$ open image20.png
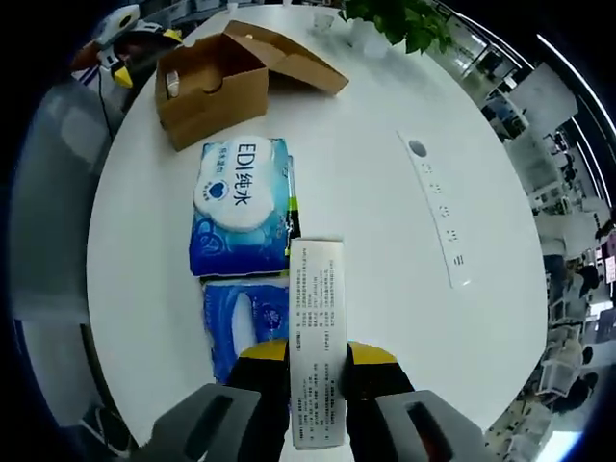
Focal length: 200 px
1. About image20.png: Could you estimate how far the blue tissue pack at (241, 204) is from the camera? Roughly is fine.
16 cm
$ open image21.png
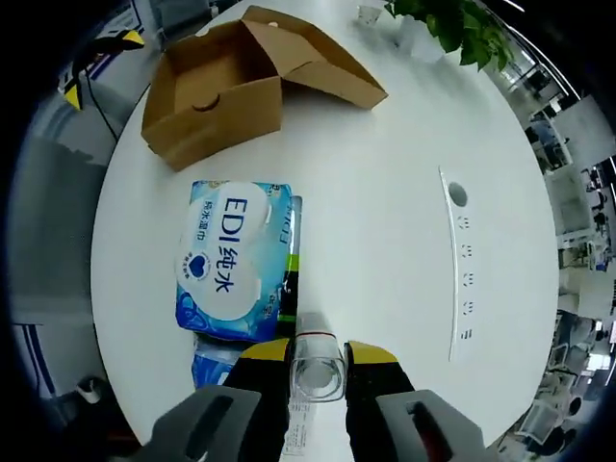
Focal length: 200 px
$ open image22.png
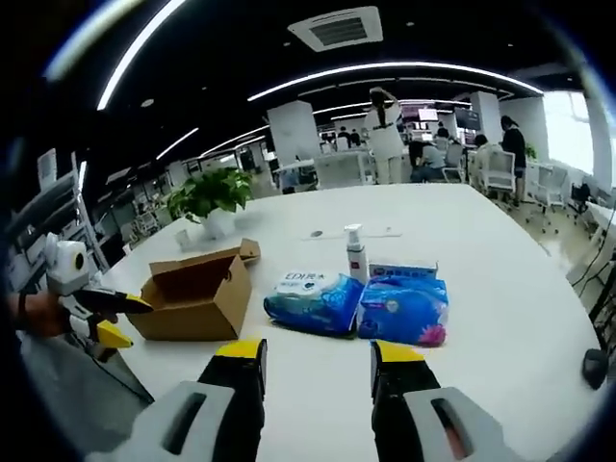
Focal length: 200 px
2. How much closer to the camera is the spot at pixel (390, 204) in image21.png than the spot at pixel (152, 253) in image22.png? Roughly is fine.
65 cm
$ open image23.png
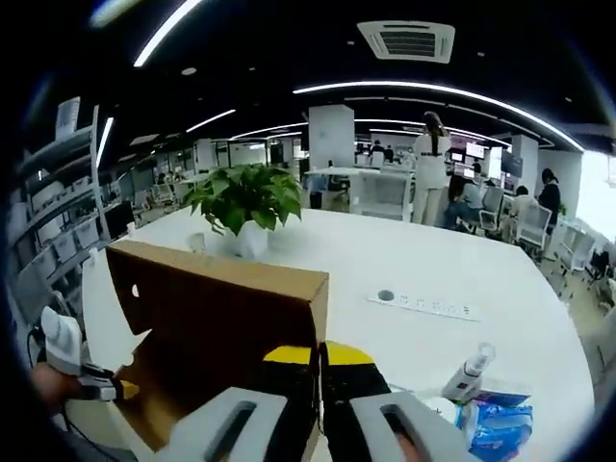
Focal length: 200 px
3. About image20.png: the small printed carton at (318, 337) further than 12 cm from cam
nope
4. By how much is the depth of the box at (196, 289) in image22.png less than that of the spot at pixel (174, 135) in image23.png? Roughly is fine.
366 cm
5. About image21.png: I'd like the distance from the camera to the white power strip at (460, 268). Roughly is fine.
24 cm
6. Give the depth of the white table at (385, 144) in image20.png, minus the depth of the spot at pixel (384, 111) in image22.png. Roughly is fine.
-183 cm
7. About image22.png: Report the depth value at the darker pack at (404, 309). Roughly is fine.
24 cm
